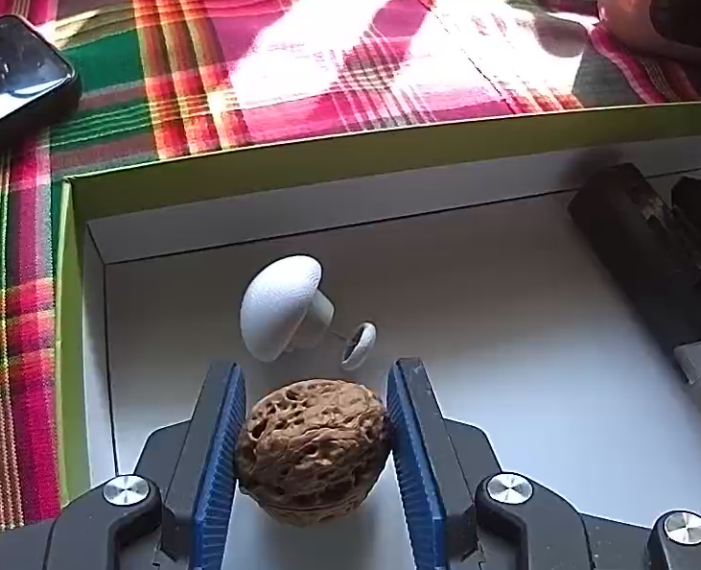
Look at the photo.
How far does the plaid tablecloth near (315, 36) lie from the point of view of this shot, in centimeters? 21.7 centimetres
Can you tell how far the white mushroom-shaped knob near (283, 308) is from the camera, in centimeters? 12.5 centimetres
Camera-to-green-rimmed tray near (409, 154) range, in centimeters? 14.8 centimetres
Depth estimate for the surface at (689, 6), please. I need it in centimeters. 20.7 centimetres
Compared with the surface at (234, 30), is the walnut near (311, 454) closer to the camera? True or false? true
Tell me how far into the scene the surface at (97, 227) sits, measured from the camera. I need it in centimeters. 13.8 centimetres
